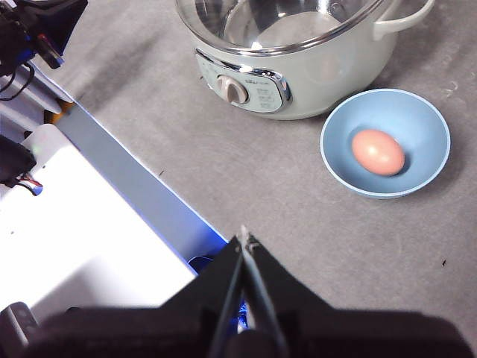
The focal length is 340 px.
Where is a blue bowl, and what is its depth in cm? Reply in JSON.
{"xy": [396, 112], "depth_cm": 36.9}
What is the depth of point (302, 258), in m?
0.37
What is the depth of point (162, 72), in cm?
53.0
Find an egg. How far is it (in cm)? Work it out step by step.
Location: (376, 151)
Endpoints: (358, 133), (397, 172)
Apparent size = √((397 - 358)² + (172 - 133)²) = 55 px
Actual size ≈ 5.8 cm
Distance from the camera = focal length × actual size / apparent size = 340 × 5.8 / 55 = 35.9 cm
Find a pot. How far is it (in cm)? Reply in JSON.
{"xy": [280, 59], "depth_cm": 31.6}
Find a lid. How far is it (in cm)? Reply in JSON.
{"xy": [252, 27], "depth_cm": 45.6}
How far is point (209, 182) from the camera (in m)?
0.44
